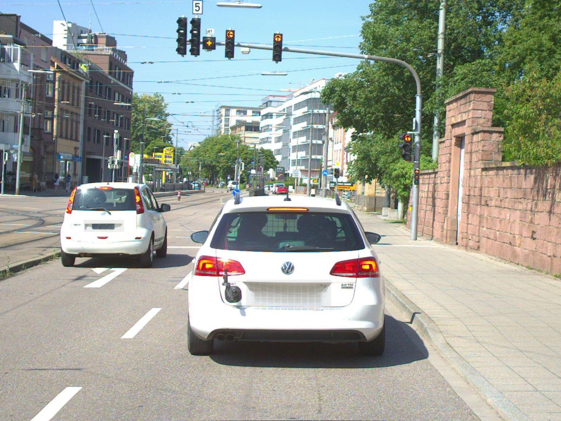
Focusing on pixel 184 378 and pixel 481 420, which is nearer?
pixel 481 420

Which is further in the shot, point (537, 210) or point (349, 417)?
point (537, 210)

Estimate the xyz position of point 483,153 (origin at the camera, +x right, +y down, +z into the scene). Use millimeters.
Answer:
(4855, -1345, 28677)

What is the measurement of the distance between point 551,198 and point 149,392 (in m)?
13.3

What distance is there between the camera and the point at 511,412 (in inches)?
323

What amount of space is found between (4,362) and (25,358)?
36cm

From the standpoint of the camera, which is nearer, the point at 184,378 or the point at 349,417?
the point at 349,417

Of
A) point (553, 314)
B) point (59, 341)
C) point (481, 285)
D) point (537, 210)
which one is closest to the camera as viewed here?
point (59, 341)

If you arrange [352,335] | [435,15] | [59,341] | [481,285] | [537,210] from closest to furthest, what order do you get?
1. [352,335]
2. [59,341]
3. [481,285]
4. [537,210]
5. [435,15]

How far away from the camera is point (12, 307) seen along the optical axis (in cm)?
1521

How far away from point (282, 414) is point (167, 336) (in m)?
4.30

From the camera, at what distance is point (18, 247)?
26.2 metres

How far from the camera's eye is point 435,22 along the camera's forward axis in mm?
46262

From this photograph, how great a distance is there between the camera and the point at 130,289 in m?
18.0

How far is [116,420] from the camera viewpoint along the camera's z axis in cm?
798

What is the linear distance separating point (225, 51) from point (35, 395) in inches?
1074

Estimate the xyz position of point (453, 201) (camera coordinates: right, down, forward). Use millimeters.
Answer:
(4792, -254, 33219)

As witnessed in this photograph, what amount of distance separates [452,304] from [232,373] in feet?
18.2

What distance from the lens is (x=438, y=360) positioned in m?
10.9

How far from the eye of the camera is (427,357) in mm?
11147

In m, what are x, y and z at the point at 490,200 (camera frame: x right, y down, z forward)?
(4.74, -0.23, 27.10)

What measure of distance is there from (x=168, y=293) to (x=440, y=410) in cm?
954

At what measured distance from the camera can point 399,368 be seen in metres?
10.3
